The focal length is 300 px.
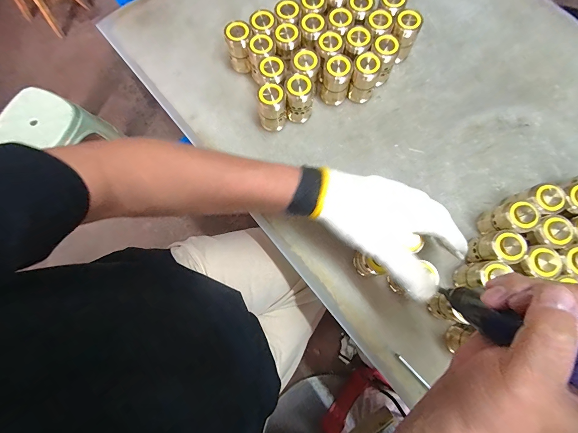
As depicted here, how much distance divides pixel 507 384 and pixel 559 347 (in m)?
0.035

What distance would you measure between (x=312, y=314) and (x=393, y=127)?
349 mm

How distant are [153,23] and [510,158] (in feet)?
1.951

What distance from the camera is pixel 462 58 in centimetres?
46.0

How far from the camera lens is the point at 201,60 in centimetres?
47.1

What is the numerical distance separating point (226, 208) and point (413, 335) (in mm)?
277

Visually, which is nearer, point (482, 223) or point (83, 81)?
point (482, 223)

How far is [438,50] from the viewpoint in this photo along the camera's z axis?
0.467 m

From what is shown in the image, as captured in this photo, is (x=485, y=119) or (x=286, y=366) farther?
(x=286, y=366)

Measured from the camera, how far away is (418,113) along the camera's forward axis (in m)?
0.445

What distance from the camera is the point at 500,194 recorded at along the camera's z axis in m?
0.411

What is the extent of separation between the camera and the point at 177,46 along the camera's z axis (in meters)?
0.479

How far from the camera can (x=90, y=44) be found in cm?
145.4

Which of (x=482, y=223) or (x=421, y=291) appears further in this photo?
(x=482, y=223)

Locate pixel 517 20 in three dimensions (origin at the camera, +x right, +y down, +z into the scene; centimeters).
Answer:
(36.1, -31.1, 46.7)

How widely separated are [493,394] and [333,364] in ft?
3.208

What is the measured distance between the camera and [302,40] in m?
0.422

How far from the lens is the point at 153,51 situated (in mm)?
481

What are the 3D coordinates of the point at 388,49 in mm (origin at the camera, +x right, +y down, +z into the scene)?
(134, -226, 399)

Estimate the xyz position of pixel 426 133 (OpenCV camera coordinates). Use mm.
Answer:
(202, -122, 436)

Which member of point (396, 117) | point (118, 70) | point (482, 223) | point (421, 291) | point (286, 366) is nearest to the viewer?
point (421, 291)

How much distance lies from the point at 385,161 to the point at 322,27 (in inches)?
8.11

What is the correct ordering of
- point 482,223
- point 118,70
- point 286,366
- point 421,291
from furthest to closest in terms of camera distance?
point 118,70 → point 286,366 → point 482,223 → point 421,291
